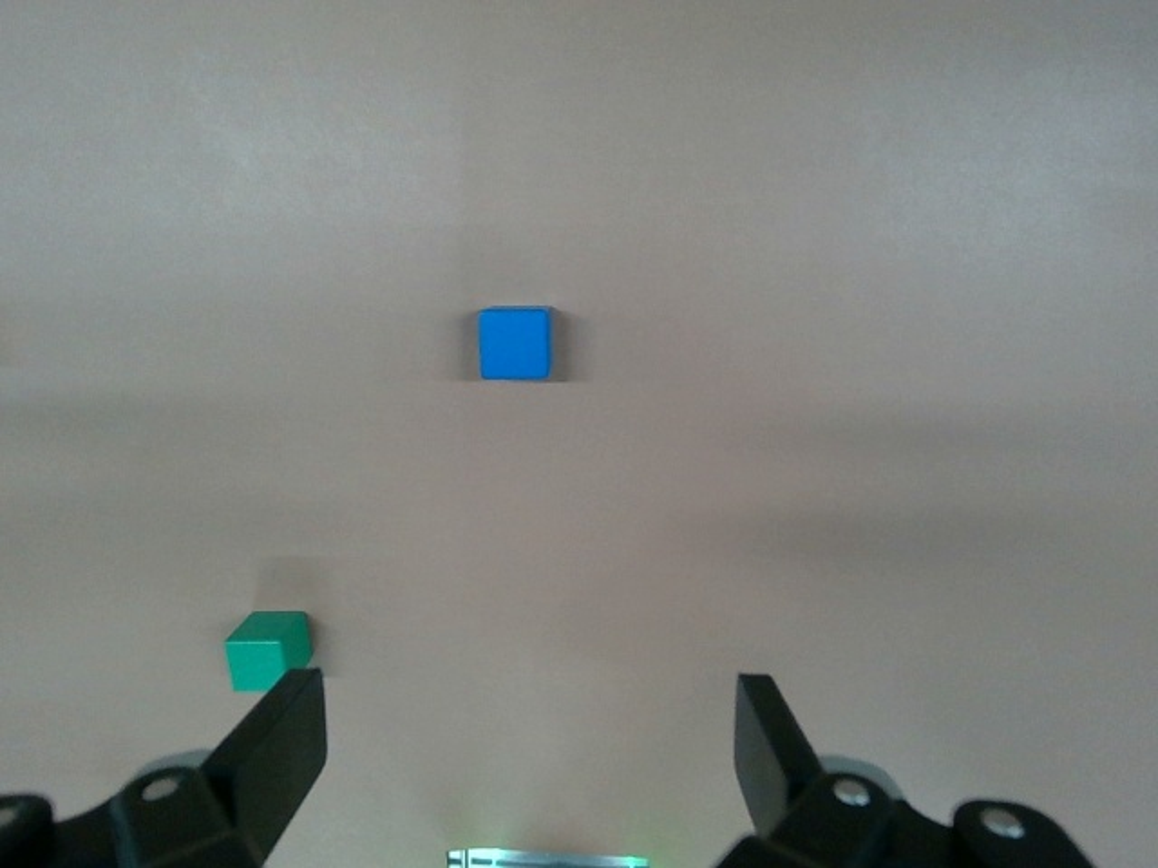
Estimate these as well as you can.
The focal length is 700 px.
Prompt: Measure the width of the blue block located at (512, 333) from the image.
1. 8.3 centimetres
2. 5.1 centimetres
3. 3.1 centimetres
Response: 2

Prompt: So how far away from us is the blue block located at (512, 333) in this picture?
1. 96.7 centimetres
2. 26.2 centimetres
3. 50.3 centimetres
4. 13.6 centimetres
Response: 3

